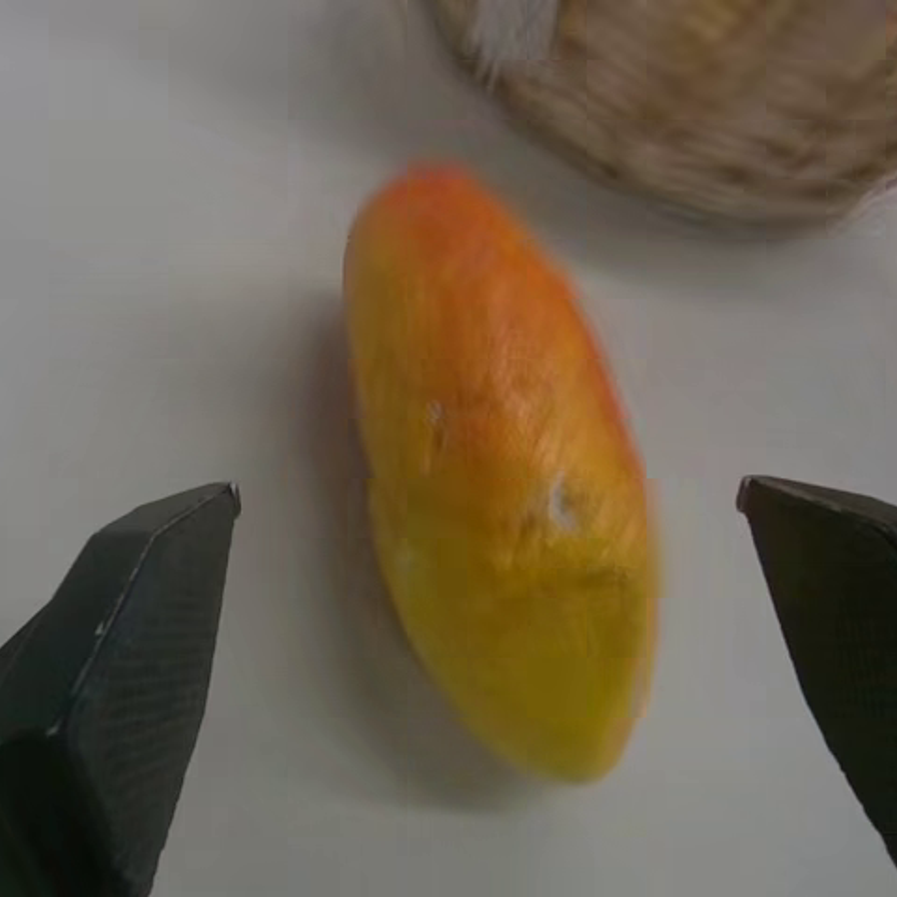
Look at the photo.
**Question:** How about the mango at (509, 503), does it exceed 3 cm across?
a: No b: Yes
**Answer:** b: Yes

**Question:** I want to know how far the mango at (509, 503) is from the camera.
a: 6 cm b: 2 cm c: 11 cm d: 3 cm
**Answer:** c: 11 cm

**Question:** Measure longest side of the mango at (509, 503).
a: 5 cm b: 11 cm c: 2 cm d: 24 cm
**Answer:** b: 11 cm

